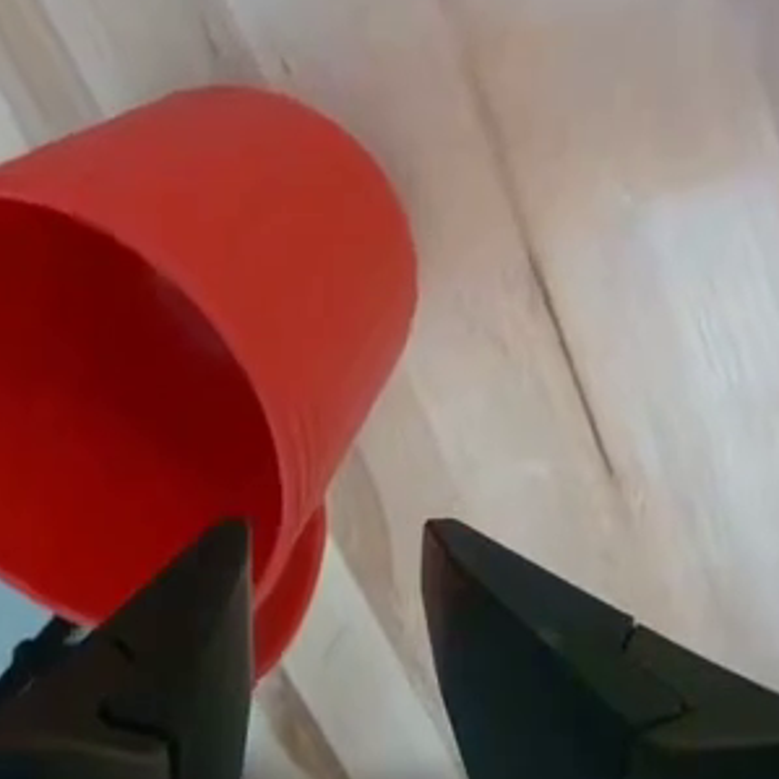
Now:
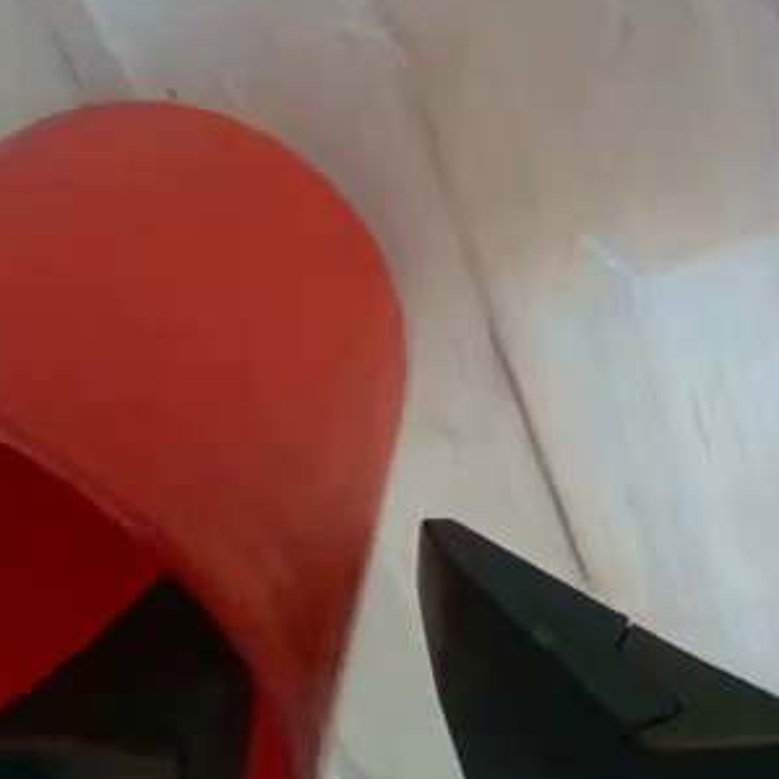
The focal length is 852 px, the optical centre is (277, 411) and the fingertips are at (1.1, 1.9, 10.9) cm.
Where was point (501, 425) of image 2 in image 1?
[539, 337]
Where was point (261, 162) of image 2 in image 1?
[323, 143]
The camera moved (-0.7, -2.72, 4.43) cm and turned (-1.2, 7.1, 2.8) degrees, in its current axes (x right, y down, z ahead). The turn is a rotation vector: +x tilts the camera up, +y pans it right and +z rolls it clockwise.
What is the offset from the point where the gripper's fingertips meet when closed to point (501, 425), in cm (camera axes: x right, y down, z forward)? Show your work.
In image 1: (539, 337)
Lens distortion: small
Corrected for the turn = (539, 337) rotated by (1.2, -7.1, -2.8) degrees = (423, 312)
Disparity in y = 312 - 425 = -113 px
Pixels from centre = 312 - 411 = -99 px
Depth = (focal length * move down - pixels from centre * move ahead) / disparity = (852 * (-2.72) - (-99) * 4.43) / (-113) = (-2317.44 - (-438.57)) / (-113) = -1878.87 / (-113) = 16.6 cm
Right of the camera = (x - centre x) * depth / focal length = (501 - 277) * 16.6 / 852 = 4.4 cm
Down from the camera = (y - centre y) * depth / focal length = (425 - 411) * 16.6 / 852 = 0.3 cm
From the fingertips = (right, down, depth) - fingertips = (4.4, 0.3, 16.6) - (1.1, 1.9, 10.9) = (3.3, -1.6, 5.7) cm
Would closing now pinch that exact spot? no
